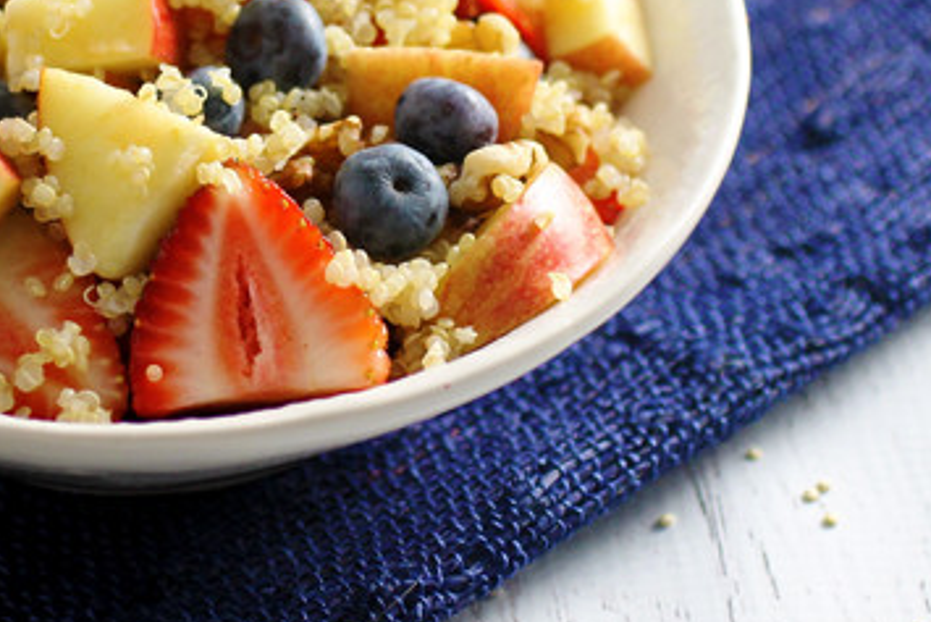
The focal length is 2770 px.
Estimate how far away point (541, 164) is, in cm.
36.4
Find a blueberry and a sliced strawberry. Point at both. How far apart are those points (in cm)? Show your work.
Blueberry: at (389, 200), depth ≈ 35.0 cm
Sliced strawberry: at (247, 311), depth ≈ 34.2 cm
Difference in the image plane ≈ 2.2 cm
Depth difference = 35.0 - 34.2 = 0.8 cm
Straight-line distance = √(difference in the image plane² + depth difference²) = √(2.2² + 0.8²) = 2.3 cm
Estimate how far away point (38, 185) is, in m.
0.349
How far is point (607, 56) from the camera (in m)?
0.390
